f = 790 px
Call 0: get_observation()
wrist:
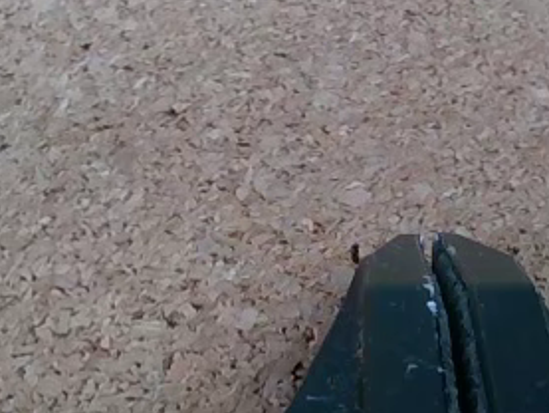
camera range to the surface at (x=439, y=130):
0.122m
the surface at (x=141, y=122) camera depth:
0.126m
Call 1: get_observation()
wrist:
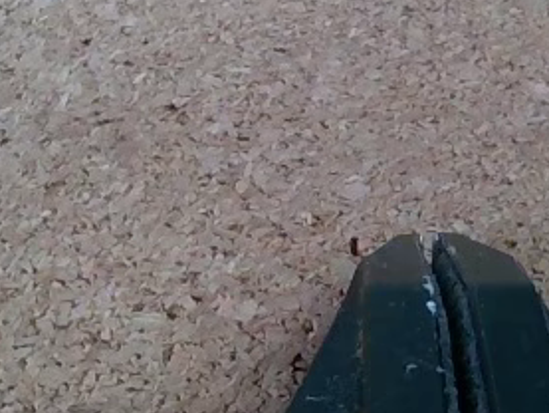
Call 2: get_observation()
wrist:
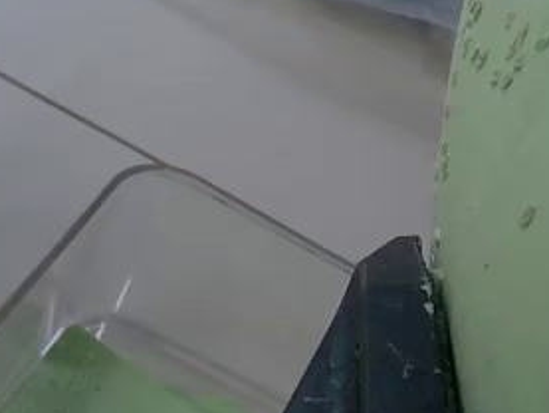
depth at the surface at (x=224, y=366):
0.195m
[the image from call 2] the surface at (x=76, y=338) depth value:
0.180m
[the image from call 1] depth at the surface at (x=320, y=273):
0.107m
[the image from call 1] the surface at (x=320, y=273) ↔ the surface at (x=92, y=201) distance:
0.035m
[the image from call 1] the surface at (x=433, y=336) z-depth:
0.073m
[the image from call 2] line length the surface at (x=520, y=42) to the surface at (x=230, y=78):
0.228m
